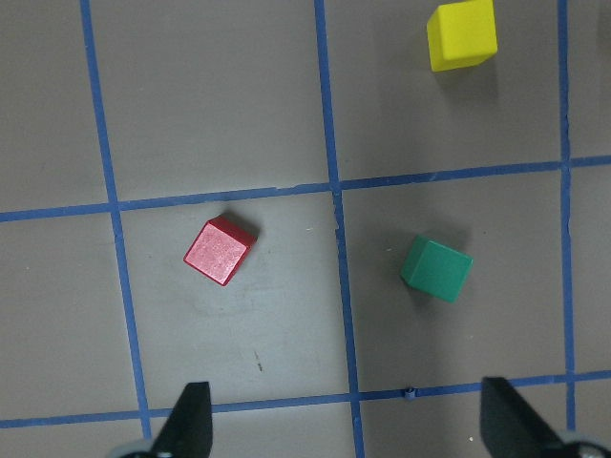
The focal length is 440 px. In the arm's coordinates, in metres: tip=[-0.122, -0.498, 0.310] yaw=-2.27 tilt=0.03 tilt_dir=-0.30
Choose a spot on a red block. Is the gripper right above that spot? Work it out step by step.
Red block: pixel (221, 247)
Where the gripper would land: (325, 258)
Offset right in the picture ≈ -0.101 m
Offset up in the picture ≈ 0.019 m
Picture right, in the arm's axes = (cos(yaw), sin(yaw)) = (cos(-2.27), sin(-2.27)) = (-0.644, -0.765)
Picture up, in the arm's axes = (-sin(yaw), cos(yaw)) = (0.765, -0.644)
Move = offset right × picture right + offset up × picture up = -0.101 × (-0.644, -0.765) + 0.019 × (0.765, -0.644) = (0.080, 0.065) m
Goal = tip + move = (-0.122, -0.498) + (0.080, 0.065) = (-0.042, -0.433) m
Distance to move = √(0.080² + 0.065²) = 0.103 m
Lined up (within 0.02 m)? 0.103 ≥ 0.02, so no
